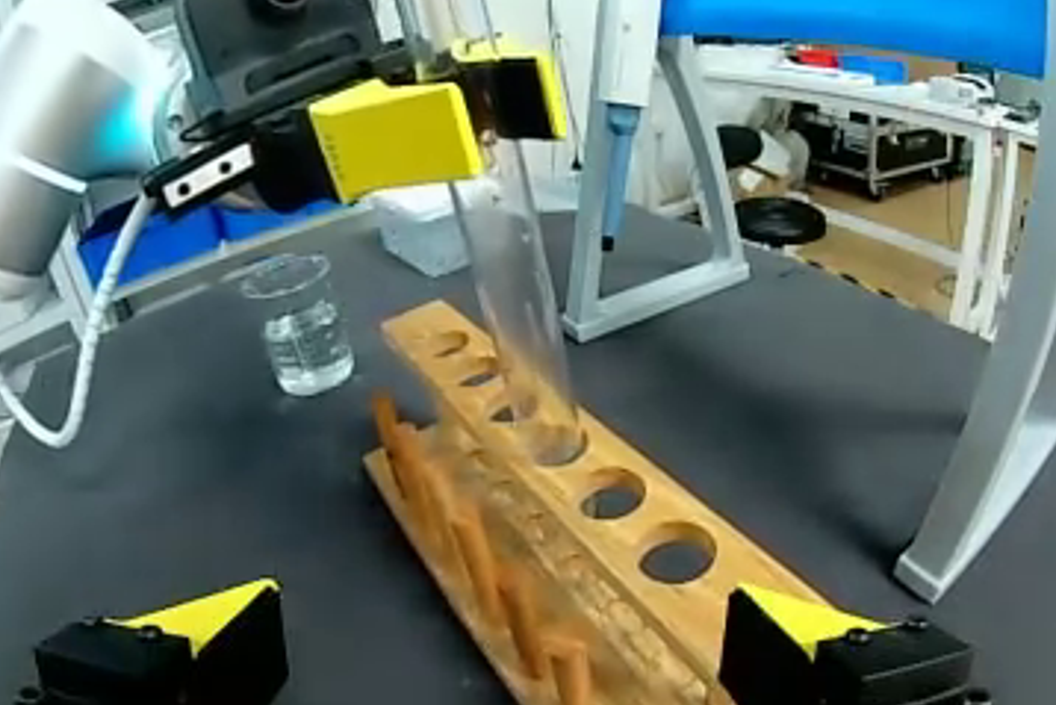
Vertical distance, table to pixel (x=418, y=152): 19.3 centimeters
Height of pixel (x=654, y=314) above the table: 0.0 centimeters
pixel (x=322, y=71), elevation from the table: 21.3 centimeters
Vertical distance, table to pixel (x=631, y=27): 20.7 centimeters
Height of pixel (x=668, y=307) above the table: 0.0 centimeters
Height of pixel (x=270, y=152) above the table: 19.2 centimeters
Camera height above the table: 21.7 centimeters
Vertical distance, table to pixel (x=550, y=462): 8.6 centimeters
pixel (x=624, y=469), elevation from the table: 8.5 centimeters
